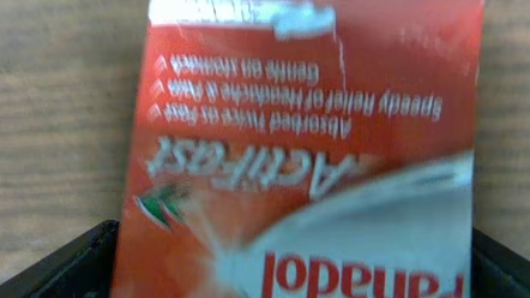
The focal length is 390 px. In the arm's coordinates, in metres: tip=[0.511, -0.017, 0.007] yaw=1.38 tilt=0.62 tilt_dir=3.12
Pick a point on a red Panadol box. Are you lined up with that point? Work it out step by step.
Red Panadol box: at (305, 125)
Where the gripper would land if lowered straight down: (269, 239)
Error right in the image ≈ 0.010 m
Error up in the image ≈ 0.025 m
Image right, in the arm's axes = (cos(yaw), sin(yaw)) = (cos(1.38), sin(1.38)) = (0.190, 0.982)
Image up, in the arm's axes = (-sin(yaw), cos(yaw)) = (-0.982, 0.190)
Move = error right × image right + error up × image up = 0.010 × (0.190, 0.982) + 0.025 × (-0.982, 0.190) = (-0.023, 0.015) m
Target = tip + move = (0.511, -0.017) + (-0.023, 0.015) = (0.488, -0.002) m
Length of the move = √((-0.023)² + 0.015²) = 0.027 m
Lined up (within 0.02 m)? 0.027 ≥ 0.02, so no
